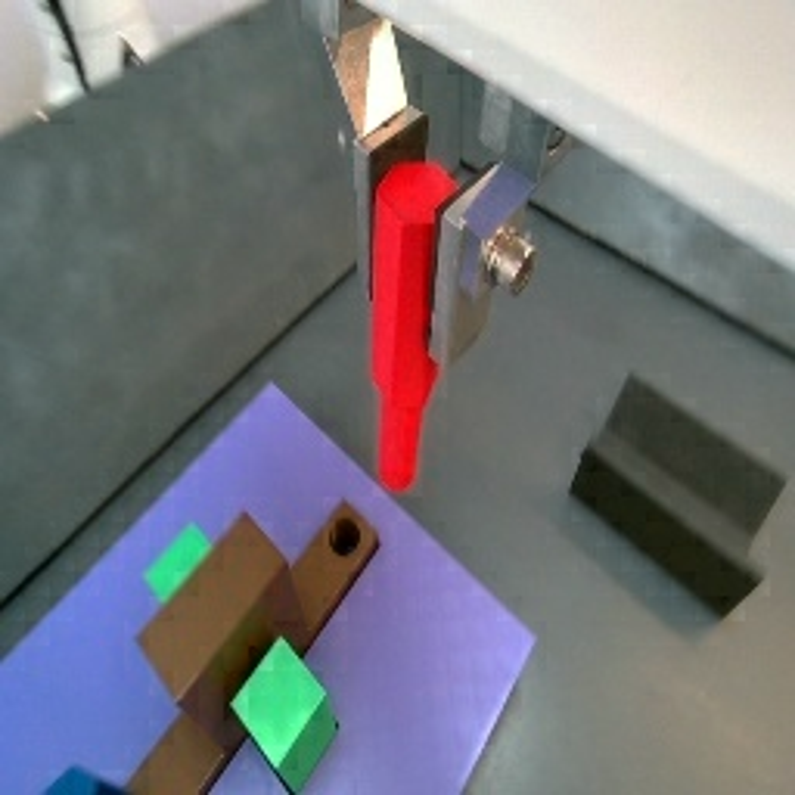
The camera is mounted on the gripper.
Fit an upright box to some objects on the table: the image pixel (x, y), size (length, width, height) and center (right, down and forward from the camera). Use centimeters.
- black plastic block: [684, 492]; [11.8, 9.0, 4.8]; [20.7, 4.9, 36.5] cm

